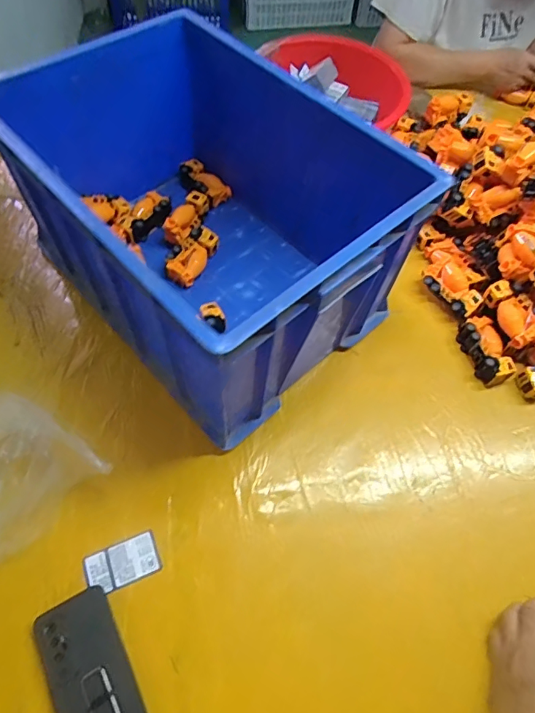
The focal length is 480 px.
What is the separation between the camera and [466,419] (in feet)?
2.254

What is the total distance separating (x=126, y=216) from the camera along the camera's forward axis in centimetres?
79.9

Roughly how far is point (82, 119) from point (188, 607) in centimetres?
70.0

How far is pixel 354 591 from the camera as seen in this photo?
1.828ft

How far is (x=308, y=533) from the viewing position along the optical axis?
1.918 feet

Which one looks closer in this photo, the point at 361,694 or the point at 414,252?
the point at 361,694

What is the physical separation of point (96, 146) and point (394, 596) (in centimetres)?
77.3

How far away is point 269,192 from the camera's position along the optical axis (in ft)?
2.687

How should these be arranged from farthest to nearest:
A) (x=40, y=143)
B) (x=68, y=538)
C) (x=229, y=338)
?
1. (x=40, y=143)
2. (x=68, y=538)
3. (x=229, y=338)

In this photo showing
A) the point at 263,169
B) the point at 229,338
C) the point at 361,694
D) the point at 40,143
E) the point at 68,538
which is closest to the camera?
the point at 229,338

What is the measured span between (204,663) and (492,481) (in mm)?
415

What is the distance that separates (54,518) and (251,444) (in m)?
0.256

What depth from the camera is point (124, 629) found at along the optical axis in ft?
1.757

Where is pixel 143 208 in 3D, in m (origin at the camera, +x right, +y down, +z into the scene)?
(-0.217, -0.258, 0.813)

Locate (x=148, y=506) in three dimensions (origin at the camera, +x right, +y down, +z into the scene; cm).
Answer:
(-14.9, 18.6, 60.0)

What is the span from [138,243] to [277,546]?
52.3cm

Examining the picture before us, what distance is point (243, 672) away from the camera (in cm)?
52.1

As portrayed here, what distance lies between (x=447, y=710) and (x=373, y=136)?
636mm

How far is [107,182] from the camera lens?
2.623 feet

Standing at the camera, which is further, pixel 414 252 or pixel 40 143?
pixel 414 252

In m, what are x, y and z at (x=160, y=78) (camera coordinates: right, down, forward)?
(-0.176, -0.456, 0.755)

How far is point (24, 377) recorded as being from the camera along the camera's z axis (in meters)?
0.696
